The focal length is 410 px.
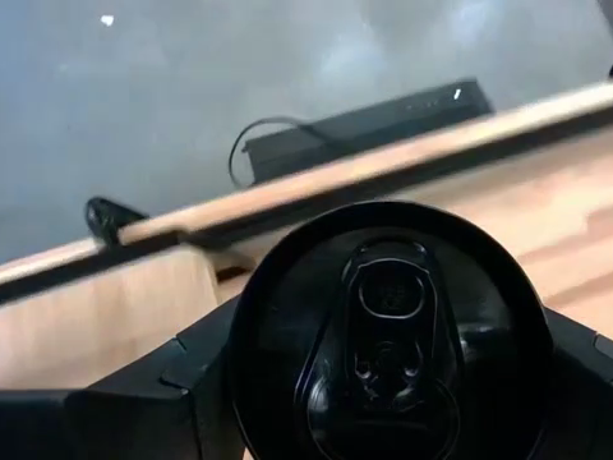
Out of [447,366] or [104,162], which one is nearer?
[447,366]

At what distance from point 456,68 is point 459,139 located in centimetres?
110.5

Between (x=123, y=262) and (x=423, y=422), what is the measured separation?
21.0 centimetres

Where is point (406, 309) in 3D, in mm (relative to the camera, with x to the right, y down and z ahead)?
(17, 14, 70)

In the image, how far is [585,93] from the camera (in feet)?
1.228

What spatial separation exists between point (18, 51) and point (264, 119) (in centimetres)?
88.4

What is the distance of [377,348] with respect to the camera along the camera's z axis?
69mm

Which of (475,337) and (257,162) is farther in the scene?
(257,162)

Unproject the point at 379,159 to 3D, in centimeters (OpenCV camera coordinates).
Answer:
(6.8, -6.6, 38.0)

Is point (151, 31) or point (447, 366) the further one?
point (151, 31)

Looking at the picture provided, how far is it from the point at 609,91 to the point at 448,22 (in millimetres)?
1147

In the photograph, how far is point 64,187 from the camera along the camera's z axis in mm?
1368

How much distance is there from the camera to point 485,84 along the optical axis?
1303 millimetres

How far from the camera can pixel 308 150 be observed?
0.778 metres

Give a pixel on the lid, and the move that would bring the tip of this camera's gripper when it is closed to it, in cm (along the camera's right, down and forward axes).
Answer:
[391,318], offset (-0.3, -0.5, -3.9)

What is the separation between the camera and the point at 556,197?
36.6cm

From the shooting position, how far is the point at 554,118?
368 millimetres

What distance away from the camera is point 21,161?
4.578 feet
